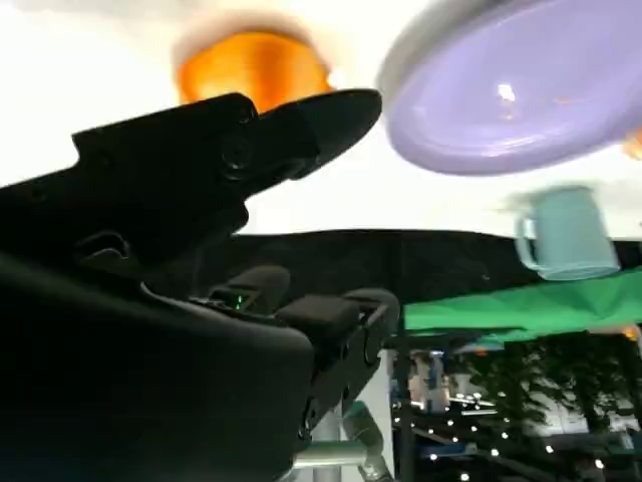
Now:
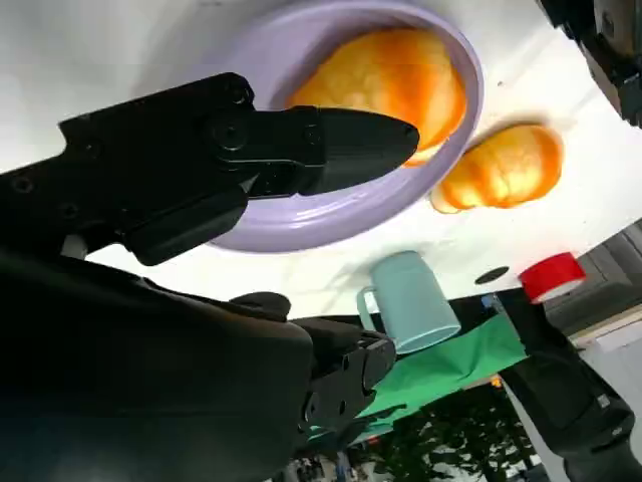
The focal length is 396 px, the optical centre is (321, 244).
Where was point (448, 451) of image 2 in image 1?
[551, 386]
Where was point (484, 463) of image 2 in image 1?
[588, 407]
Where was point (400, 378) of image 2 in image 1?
[528, 302]
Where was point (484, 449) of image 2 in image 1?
[593, 395]
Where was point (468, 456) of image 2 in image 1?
[573, 397]
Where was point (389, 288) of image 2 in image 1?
[551, 219]
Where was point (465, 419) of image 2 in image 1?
[580, 362]
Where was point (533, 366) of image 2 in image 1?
out of view
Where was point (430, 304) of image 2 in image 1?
[590, 239]
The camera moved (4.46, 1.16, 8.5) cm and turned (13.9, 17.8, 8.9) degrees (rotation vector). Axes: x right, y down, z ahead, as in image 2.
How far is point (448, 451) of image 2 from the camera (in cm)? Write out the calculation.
Match in image 1: (551, 386)
Lens distortion: small
Corrected for the turn = (551, 386) rotated by (-13.9, -17.8, -8.9) degrees = (448, 450)
Disparity in y = 450 - 451 = -1 px, too small to triangulate
Depth ≈ 385.4 cm
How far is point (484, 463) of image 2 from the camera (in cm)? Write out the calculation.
Match in image 1: (588, 407)
Lens distortion: small
Corrected for the turn = (588, 407) rotated by (-13.9, -17.8, -8.9) degrees = (482, 461)
Disparity in x = 482 - 484 = -2 px, too small to triangulate
Depth ≈ 381.8 cm
